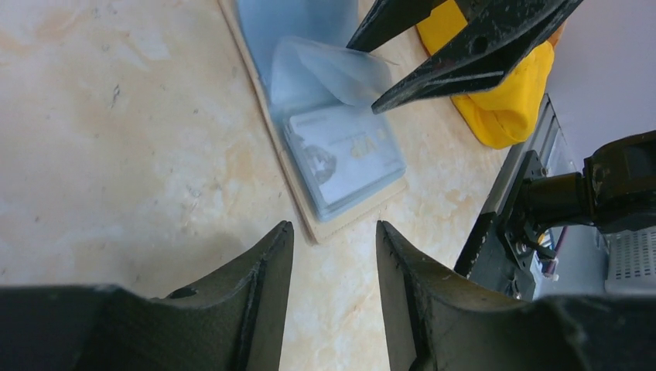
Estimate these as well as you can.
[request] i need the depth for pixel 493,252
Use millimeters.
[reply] 348 mm
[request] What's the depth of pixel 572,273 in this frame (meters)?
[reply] 0.513 m
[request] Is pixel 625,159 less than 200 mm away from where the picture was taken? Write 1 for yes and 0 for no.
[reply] 0
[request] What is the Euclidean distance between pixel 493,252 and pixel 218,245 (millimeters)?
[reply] 294 mm
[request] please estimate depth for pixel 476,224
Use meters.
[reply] 0.347 m
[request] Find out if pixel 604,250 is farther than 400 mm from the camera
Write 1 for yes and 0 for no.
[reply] 1
